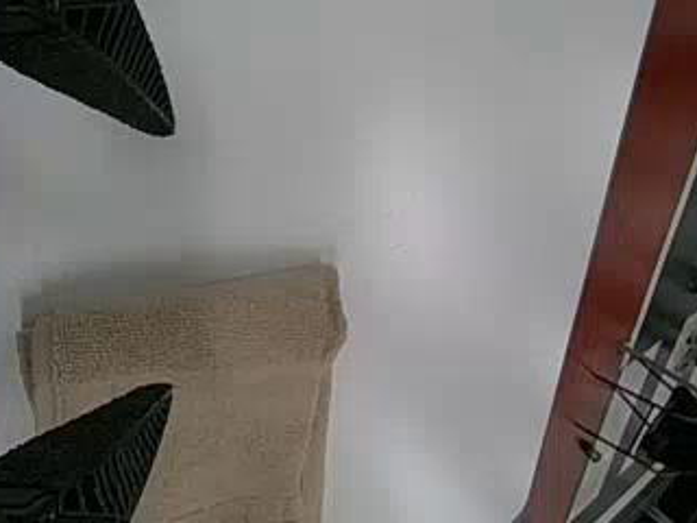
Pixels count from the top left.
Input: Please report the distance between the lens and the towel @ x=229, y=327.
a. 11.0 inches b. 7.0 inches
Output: a
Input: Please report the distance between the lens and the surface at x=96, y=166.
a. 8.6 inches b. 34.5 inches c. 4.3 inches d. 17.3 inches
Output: a
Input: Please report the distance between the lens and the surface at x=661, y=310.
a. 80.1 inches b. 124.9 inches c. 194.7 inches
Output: b
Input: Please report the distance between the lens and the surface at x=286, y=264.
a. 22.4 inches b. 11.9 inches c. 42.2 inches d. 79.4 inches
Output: b
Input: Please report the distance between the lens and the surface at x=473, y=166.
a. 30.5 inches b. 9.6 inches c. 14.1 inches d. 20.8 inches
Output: c
